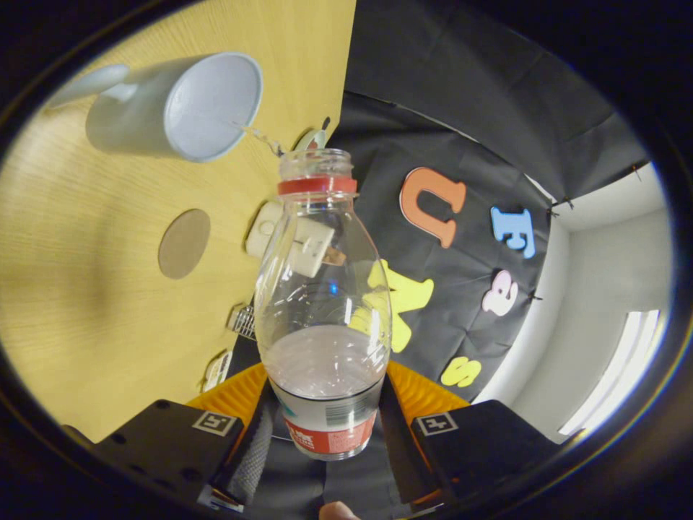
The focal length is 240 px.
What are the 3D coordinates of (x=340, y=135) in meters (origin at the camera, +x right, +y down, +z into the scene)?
(-0.014, -0.565, 0.816)

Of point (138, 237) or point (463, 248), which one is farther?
point (463, 248)

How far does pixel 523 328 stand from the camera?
114.6cm

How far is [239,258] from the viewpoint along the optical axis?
18.42 inches

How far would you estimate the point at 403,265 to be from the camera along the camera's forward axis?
87.7cm

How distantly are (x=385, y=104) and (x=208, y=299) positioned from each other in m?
1.075

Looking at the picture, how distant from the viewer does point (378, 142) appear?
83.1cm

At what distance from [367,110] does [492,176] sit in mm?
690

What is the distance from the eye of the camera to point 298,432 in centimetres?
10.0

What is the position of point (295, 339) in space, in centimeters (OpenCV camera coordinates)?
(-2.0, 3.6, 8.7)

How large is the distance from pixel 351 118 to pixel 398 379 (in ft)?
3.371

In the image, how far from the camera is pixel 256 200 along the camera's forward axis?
16.73 inches

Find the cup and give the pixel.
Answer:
(176, 105)

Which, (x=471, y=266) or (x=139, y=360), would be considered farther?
(x=471, y=266)

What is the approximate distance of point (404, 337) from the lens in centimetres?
91.3

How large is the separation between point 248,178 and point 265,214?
0.346ft

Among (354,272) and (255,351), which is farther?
(255,351)

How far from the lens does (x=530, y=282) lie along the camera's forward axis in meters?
1.074
